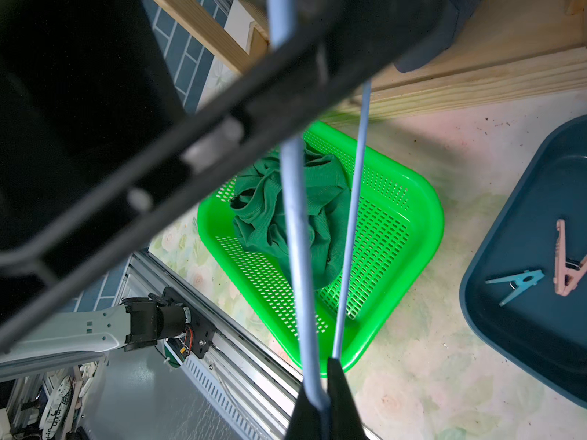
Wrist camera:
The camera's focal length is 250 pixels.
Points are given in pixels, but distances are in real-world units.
Pixel (x=449, y=286) and pixel (x=212, y=217) are 41.0 cm apart.
Pixel (x=92, y=354) has a depth from the camera of 47.5 cm.
Of pixel (x=212, y=217) and pixel (x=578, y=218), the shallower in depth is pixel (x=578, y=218).
From where the picture was taken, pixel (x=449, y=286) is about 31.2 cm away.
A straight line from pixel (x=546, y=394) to pixel (x=454, y=158) would be 28.4 cm long.
Judging by eye, pixel (x=454, y=158) is 33.9 cm from the camera.
Measured from the camera, pixel (x=576, y=92) is 27.2 cm away.
